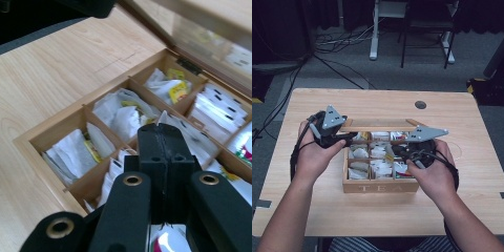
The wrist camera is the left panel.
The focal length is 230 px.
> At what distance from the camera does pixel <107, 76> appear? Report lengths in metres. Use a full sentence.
Pixel <107, 76> lies at roughly 0.393 metres from the camera.
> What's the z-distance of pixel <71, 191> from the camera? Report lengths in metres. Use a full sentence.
In camera coordinates, pixel <71, 191> has a depth of 0.202 metres.
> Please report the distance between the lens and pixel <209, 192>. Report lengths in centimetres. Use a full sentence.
Relative to the camera, pixel <209, 192> sits at a depth of 6.5 centimetres.
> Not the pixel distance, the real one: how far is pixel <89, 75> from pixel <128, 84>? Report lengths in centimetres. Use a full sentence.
The 3D distance between pixel <89, 75> and pixel <128, 84> comes to 13.0 centimetres.
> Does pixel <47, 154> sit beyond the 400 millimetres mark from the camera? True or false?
False
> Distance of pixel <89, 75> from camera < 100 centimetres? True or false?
True
